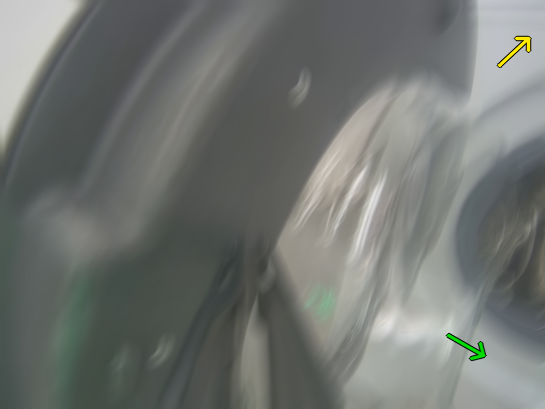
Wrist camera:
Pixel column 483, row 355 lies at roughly 0.44 metres from the camera.
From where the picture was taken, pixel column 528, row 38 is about 0.33 metres away.
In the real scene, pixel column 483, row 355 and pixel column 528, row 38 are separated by 0.45 metres, point to point.
